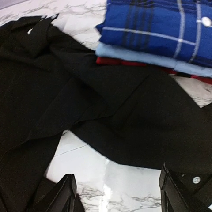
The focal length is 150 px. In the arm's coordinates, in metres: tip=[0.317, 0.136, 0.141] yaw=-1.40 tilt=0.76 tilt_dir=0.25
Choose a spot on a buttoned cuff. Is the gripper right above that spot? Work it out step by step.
Buttoned cuff: at (195, 180)
Spot straight below the gripper: (120, 165)
Gap right in the picture ≈ 0.121 m
Gap up in the picture ≈ -0.036 m
Picture right, in the arm's axes = (cos(yaw), sin(yaw)) = (cos(-1.40), sin(-1.40)) = (0.170, -0.985)
Picture up, in the arm's axes = (-sin(yaw), cos(yaw)) = (0.985, 0.170)
Move = gap right · picture right + gap up · picture up = 0.121 · (0.170, -0.985) + (-0.036) · (0.985, 0.170) = (-0.015, -0.125) m
Goal = tip + move = (0.317, 0.136) + (-0.015, -0.125) = (0.302, 0.011) m
Distance to move = √((-0.015)² + (-0.125)²) = 0.126 m
Lined up (within 0.02 m)? 0.126 ≥ 0.02, so no
